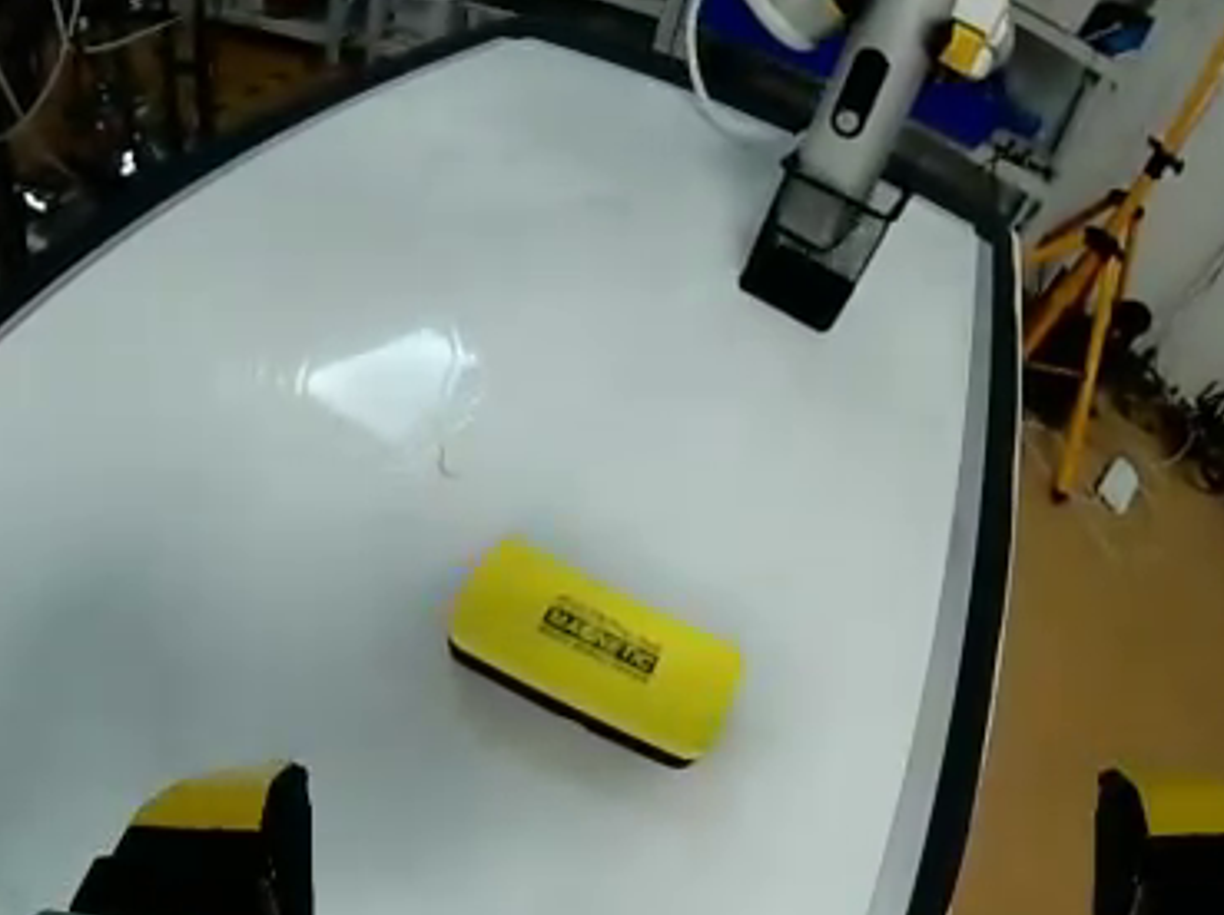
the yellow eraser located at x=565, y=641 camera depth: 25 cm
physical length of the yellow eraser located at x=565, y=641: 11 cm
